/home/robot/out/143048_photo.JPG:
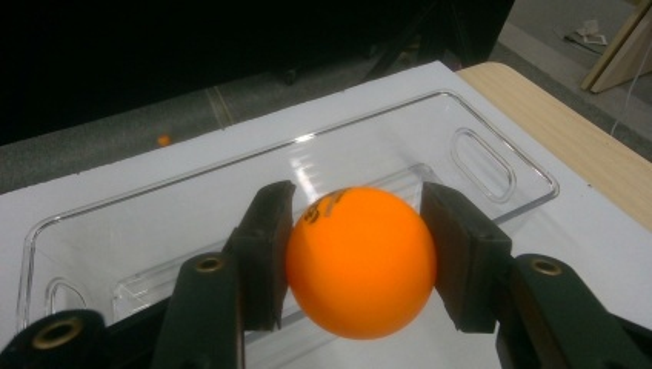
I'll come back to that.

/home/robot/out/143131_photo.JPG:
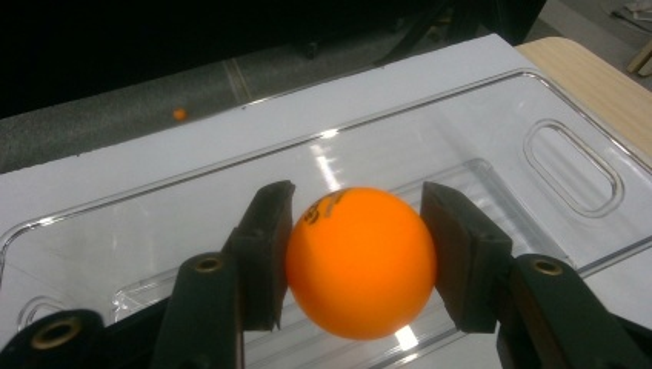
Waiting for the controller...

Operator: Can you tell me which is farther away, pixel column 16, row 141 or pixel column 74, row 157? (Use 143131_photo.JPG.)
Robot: The farther one is pixel column 16, row 141.
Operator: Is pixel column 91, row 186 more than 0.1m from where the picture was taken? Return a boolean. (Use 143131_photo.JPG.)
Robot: True
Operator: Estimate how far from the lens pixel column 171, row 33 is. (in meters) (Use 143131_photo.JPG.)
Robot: Maybe 1.102m.
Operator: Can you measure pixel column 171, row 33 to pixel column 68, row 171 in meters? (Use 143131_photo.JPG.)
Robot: approx 1.050m
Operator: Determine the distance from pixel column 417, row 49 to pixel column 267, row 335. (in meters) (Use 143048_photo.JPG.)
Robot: They're about 1.471m apart.
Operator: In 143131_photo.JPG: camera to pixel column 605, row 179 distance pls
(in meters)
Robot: Around 0.223m.
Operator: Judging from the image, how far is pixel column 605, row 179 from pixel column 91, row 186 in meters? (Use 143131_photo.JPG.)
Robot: It's about 0.349m.
